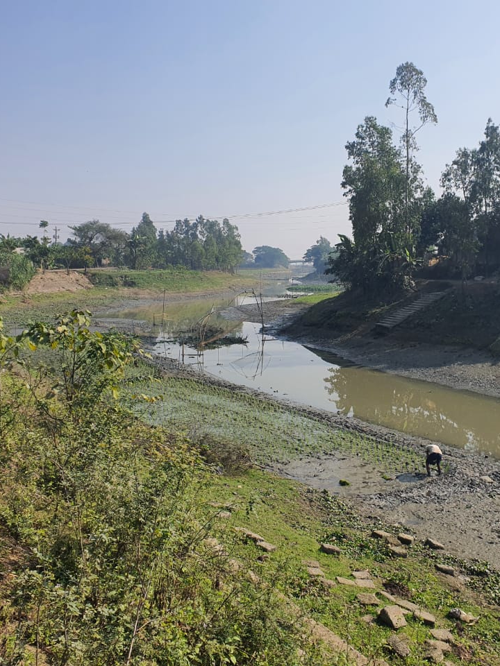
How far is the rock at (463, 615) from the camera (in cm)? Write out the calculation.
Edge pixels: (449, 611), (476, 621)
Actual span ~ 36.5 cm
Span in the image = sqrt((476 - 449)**2 + (621 - 611)**2) = 29 px
Focal length ~ 520 px
Depth = focal length * actual span / span in the image = 520 * 36.5 / 29 = 654.5 cm
